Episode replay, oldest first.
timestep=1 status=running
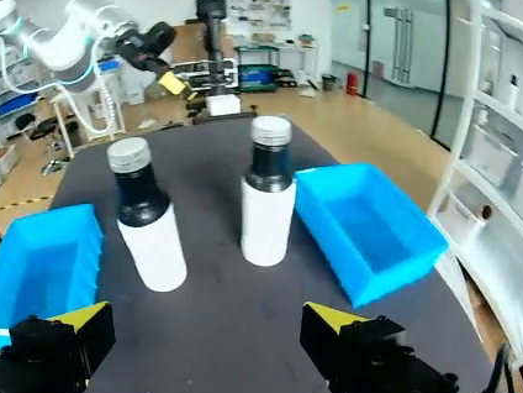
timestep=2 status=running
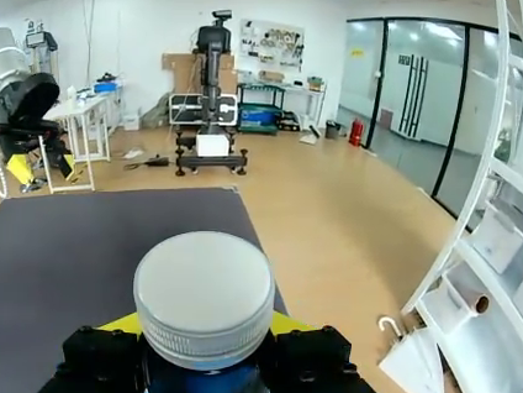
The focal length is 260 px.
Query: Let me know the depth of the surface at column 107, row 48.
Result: 303.7 cm
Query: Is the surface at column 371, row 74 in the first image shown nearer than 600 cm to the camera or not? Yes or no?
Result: yes
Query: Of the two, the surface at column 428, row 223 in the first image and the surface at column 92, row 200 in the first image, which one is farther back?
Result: the surface at column 92, row 200 in the first image
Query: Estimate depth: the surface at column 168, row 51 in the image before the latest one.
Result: 349.1 cm
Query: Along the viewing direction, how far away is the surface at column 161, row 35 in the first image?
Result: 40.1 cm
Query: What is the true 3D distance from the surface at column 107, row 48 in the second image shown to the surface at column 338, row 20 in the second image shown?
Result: 403.7 cm
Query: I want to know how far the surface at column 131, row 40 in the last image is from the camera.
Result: 311.8 cm
